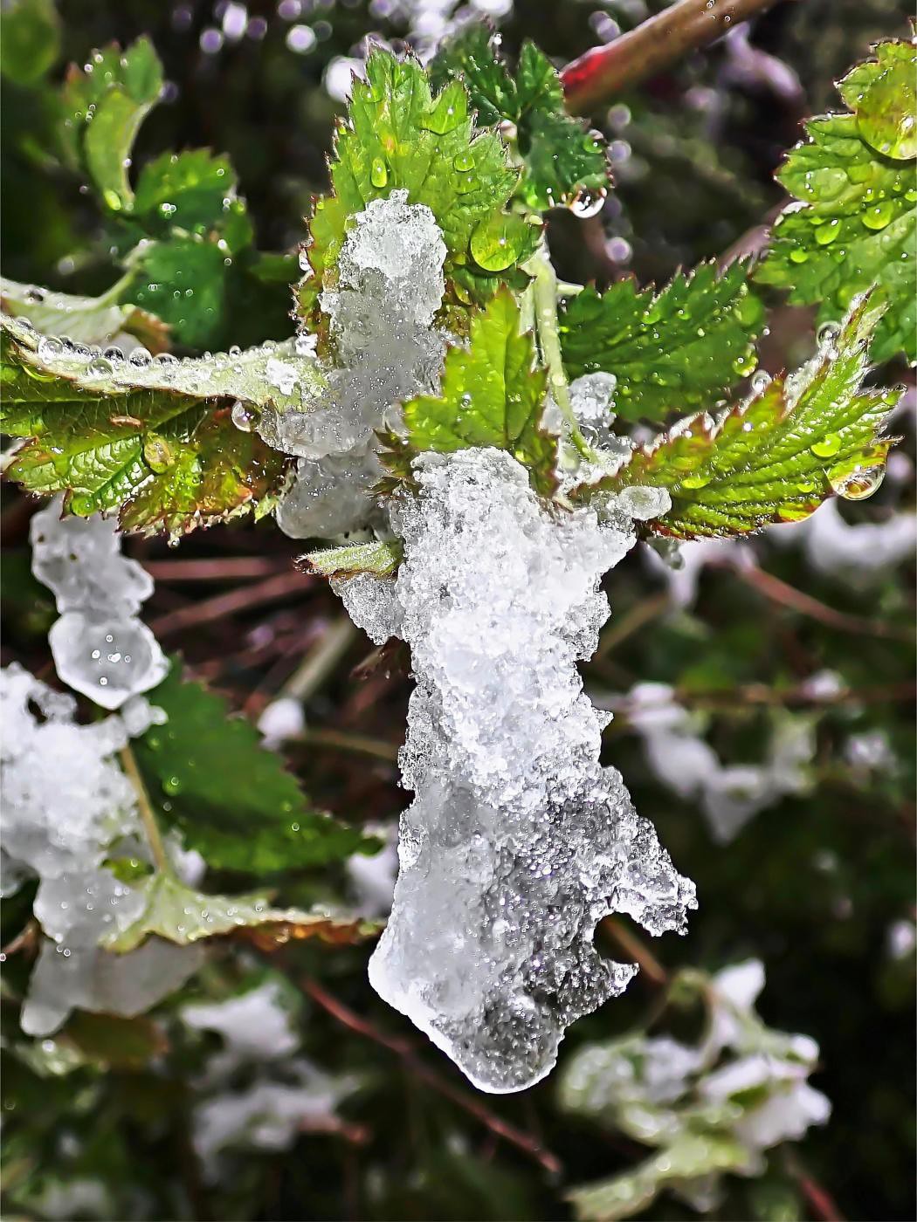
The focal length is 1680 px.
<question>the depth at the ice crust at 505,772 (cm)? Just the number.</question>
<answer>16.0</answer>
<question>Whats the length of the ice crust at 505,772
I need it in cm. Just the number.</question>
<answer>6.2</answer>
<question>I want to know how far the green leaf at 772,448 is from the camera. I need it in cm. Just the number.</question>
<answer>16.3</answer>
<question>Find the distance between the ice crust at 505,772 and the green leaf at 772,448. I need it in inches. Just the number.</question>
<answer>1.6</answer>
